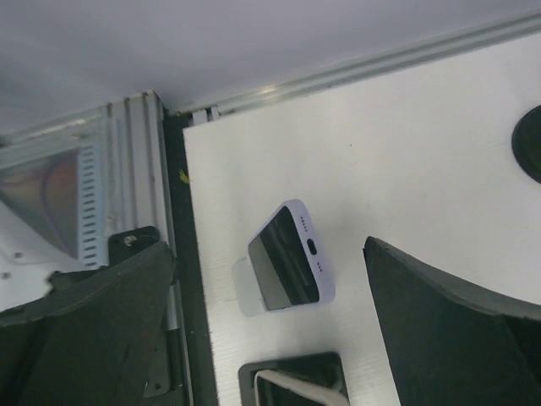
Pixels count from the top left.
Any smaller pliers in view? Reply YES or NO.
NO
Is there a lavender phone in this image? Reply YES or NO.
YES
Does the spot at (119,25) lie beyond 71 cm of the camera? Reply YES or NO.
NO
